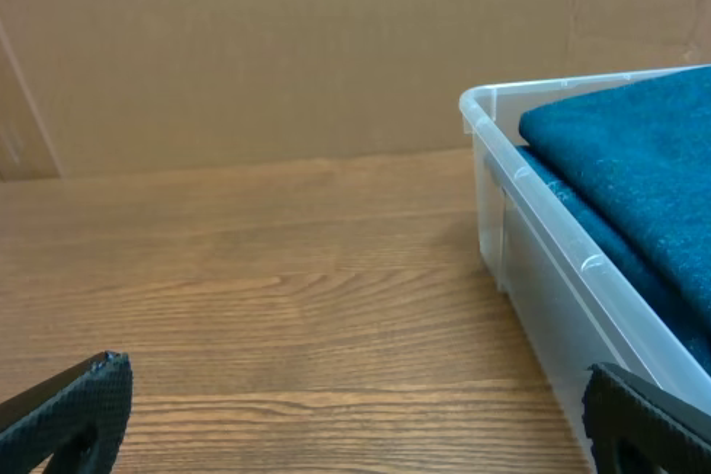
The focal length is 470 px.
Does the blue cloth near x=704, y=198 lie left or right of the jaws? I'm going with right.
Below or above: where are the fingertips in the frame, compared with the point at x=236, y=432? The fingertips appear above the point at x=236, y=432 in the frame.
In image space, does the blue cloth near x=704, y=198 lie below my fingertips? No.
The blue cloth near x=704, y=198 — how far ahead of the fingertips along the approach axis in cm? It's 12.4cm.
